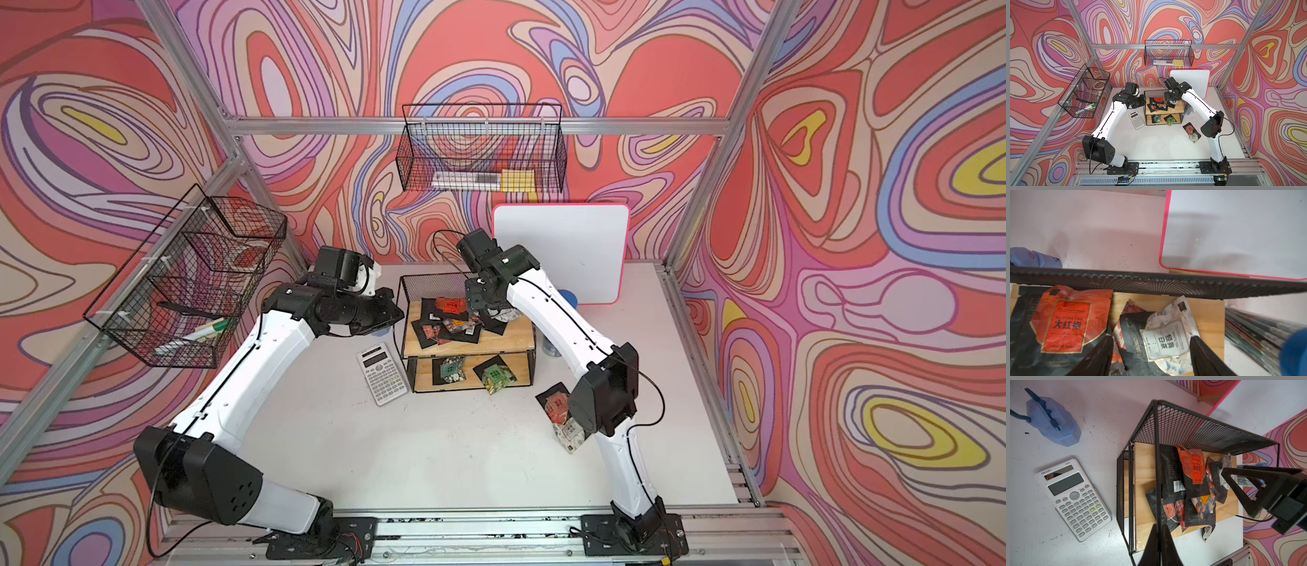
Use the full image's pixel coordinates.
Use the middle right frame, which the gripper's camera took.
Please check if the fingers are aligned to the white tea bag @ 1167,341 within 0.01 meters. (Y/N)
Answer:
N
